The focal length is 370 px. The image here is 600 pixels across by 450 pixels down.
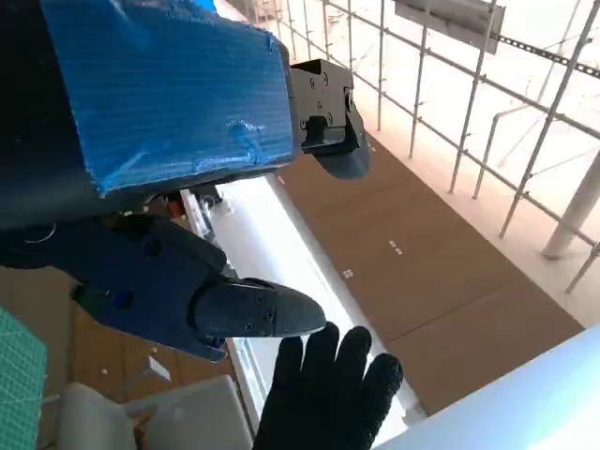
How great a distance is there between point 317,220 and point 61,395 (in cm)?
167.3

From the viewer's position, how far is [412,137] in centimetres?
317.4

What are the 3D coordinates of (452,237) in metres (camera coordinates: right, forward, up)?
(0.925, 2.209, -0.062)

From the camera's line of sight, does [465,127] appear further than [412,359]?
Yes

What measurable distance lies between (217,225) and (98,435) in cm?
175.4

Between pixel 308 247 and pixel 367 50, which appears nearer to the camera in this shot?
pixel 308 247

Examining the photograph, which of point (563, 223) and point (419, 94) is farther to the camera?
point (419, 94)

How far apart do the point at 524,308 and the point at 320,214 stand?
1.280m

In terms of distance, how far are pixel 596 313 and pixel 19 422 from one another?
97.94 inches

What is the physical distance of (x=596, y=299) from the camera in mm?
2013

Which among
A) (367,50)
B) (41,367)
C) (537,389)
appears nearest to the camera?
(41,367)

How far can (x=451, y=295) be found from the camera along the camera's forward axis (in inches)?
76.87

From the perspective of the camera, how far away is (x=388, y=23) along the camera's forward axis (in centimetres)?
320.2

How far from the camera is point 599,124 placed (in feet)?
7.032

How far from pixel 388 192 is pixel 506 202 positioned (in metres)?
0.859

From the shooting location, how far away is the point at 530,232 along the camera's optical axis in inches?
94.15

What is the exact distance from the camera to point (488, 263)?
2.048m

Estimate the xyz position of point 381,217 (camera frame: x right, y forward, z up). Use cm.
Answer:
(53.3, 238.7, 6.1)

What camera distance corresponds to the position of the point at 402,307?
1.940m

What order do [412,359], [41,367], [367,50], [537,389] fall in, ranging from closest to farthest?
[41,367]
[537,389]
[412,359]
[367,50]

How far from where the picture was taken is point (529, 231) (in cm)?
240.2

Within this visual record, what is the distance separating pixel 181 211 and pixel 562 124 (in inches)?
102.95

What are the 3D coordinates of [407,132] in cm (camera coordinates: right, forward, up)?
(97.6, 330.1, 85.2)
